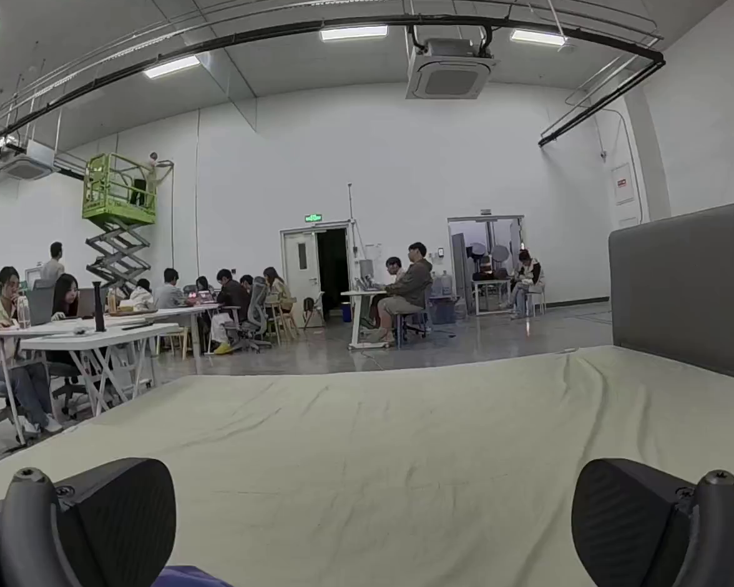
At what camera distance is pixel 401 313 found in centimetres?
437.3

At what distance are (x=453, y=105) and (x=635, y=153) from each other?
4130 millimetres

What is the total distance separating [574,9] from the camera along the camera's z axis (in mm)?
3901

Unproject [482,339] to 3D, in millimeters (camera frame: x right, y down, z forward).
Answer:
(1533, 615, 4557)

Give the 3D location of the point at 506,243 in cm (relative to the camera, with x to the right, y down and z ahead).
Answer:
(295.0, -105.9, 710.3)

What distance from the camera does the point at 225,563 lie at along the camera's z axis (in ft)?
1.188

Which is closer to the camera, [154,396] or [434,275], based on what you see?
[154,396]

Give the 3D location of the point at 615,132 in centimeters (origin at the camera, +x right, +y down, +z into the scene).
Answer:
(560.8, -362.3, 621.9)

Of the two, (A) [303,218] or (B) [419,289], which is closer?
(B) [419,289]

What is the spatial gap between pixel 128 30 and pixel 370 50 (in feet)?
14.248

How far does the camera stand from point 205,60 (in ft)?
15.121

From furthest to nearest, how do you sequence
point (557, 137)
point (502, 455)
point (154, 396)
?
point (557, 137) > point (154, 396) > point (502, 455)

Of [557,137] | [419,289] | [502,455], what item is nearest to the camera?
[502,455]

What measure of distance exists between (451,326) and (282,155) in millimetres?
4898

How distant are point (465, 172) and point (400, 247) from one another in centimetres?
214.4

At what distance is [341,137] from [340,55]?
173.6cm

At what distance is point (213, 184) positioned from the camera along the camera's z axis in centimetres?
705.9

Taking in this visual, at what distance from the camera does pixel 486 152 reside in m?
6.977

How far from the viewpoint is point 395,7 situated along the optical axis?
4336 millimetres

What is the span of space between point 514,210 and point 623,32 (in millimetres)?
4309

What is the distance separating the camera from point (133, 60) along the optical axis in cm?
449.1

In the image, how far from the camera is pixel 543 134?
6.839m

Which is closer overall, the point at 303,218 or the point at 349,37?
the point at 349,37
